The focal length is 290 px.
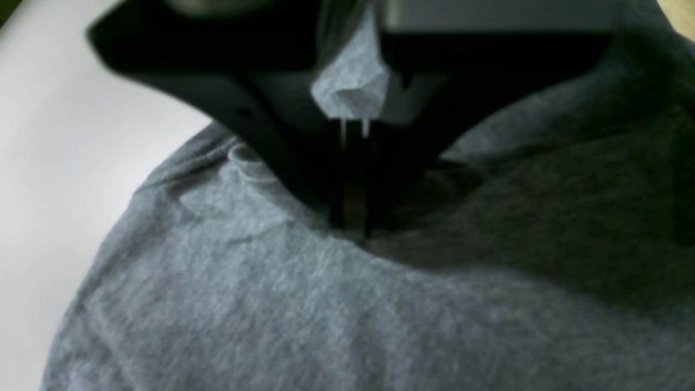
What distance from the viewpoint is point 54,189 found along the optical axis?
222 mm

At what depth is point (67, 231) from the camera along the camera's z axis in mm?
196

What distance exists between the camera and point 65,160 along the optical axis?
233mm

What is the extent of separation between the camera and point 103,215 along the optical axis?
0.189 meters

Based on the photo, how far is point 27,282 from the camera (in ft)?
0.618

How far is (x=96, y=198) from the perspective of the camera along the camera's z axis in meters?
0.198

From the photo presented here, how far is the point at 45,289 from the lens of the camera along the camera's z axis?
18.2 cm

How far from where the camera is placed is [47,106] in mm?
288

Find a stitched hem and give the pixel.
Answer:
(201, 159)
